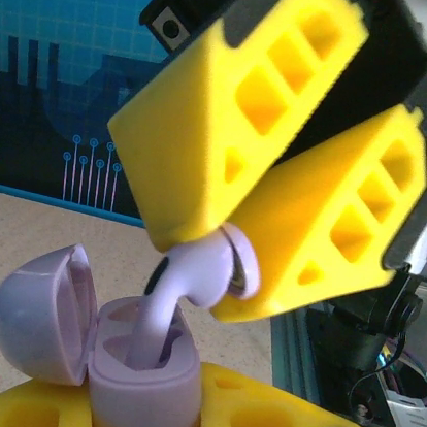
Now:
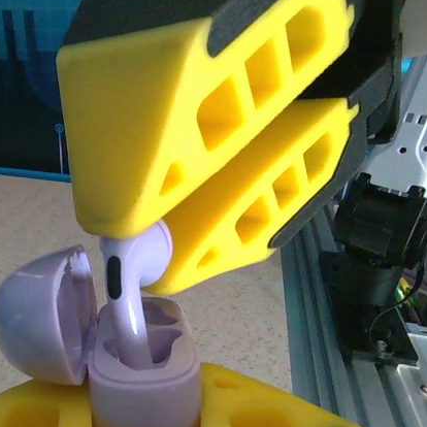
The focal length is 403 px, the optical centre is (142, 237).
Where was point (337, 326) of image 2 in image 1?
[321, 386]
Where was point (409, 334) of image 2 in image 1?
[389, 402]
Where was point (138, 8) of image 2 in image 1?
moved
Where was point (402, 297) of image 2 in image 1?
[383, 364]
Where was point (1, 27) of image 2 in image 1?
[26, 54]
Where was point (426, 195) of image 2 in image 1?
[412, 271]
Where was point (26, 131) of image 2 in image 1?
[34, 154]
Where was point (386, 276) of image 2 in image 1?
[369, 342]
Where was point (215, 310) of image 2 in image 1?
[204, 356]
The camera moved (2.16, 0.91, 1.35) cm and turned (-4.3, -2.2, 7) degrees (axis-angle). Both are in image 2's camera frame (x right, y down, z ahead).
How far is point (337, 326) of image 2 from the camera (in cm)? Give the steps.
In image 1: (321, 386)
Lens distortion: small
With the camera's turn undone = (321, 386) rotated by (4.3, 2.2, -7) degrees = (351, 331)
Shift in x = 351 - 337 = 14 px
Pixels from centre = 351 - 142 = 209 px
Depth = (focal length * move right - pixels from centre * move ahead) / shift = (403 * 2.16 - 209 * 1.35) / 14 = (870.48 - 282.15) / 14 = 588.33 / 14 = 42.0 cm
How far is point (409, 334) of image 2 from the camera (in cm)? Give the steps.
In image 1: (389, 402)
Lens distortion: too large to triangulate
Estimated depth ≈ 42.4 cm
